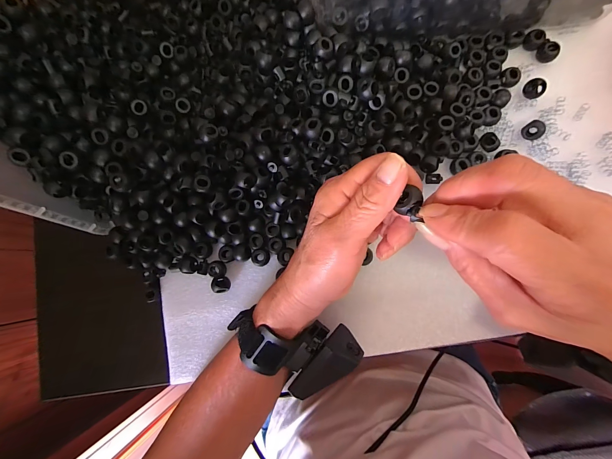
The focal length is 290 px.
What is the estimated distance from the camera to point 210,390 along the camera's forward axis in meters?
0.228

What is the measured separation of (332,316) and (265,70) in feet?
0.769

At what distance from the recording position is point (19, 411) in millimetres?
428

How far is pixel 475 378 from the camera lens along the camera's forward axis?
39.6 centimetres

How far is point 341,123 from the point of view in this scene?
26.2 centimetres

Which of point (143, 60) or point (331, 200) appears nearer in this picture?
point (331, 200)

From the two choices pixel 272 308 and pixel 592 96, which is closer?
pixel 272 308

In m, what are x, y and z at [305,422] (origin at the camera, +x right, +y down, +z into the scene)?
(0.000, 0.248, 0.370)

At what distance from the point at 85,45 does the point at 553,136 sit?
1.432ft

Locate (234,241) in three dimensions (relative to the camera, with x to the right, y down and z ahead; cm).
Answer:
(-6.8, 1.1, 27.4)

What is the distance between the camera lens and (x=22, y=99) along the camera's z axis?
0.234m

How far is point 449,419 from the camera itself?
32.3 cm

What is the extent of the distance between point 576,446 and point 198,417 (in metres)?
0.629

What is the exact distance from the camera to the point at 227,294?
0.924ft

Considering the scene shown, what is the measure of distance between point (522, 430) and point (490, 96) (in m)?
0.569

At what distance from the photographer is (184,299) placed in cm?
28.5

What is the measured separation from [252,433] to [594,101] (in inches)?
17.20

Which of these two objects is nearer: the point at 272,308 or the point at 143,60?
the point at 272,308

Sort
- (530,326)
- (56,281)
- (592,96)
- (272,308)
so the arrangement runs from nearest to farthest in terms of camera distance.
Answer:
(530,326) → (272,308) → (592,96) → (56,281)

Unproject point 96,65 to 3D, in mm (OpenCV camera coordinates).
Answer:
(-191, -149, 262)

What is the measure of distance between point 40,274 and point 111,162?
6.81 inches

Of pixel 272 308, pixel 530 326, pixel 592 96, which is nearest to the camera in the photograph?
pixel 530 326

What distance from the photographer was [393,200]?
0.161 meters
